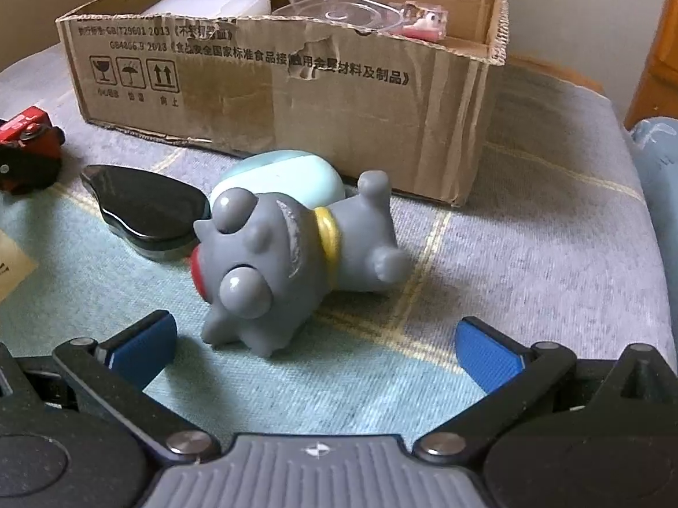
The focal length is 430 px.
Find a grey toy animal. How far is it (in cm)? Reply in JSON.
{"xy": [266, 260], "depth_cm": 13.0}
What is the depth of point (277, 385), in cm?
13.7
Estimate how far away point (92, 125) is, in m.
0.258
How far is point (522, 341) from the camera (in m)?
0.149
